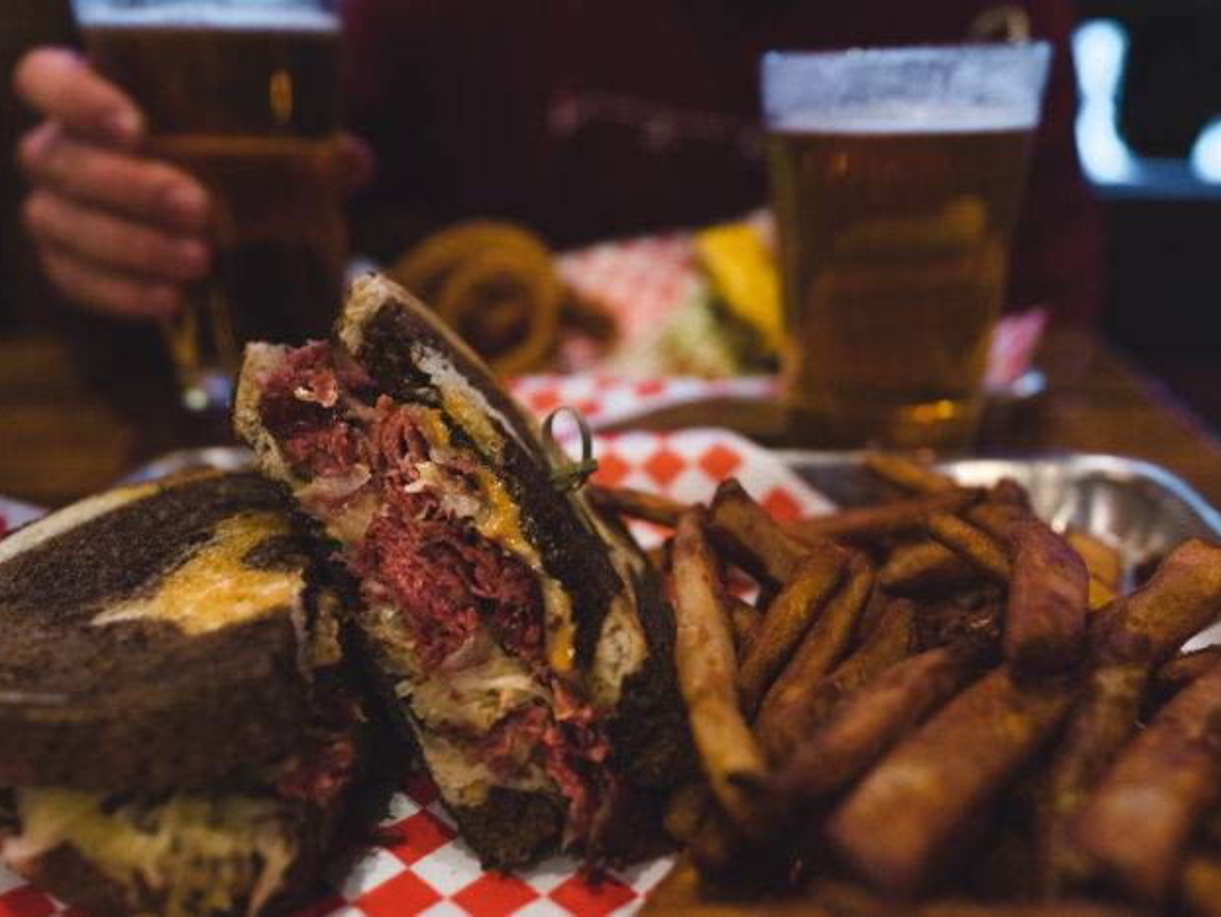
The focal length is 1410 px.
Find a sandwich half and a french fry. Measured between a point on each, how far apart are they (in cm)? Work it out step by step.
Sandwich half: pixel (476, 582), depth ~ 31.2 cm
French fry: pixel (715, 678), depth ~ 29.2 cm
Gap in the image plane ~ 5.4 cm
Depth gap = 31.2 - 29.2 = 2.0 cm
Distance = sqrt(gap in the image plane**2 + depth gap**2) = sqrt(5.4**2 + 2.0**2) = 5.8 cm
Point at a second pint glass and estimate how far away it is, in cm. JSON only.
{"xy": [896, 232], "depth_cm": 45.5}
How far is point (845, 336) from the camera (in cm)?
48.0
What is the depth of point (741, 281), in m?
0.639
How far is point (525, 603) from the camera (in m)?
0.309
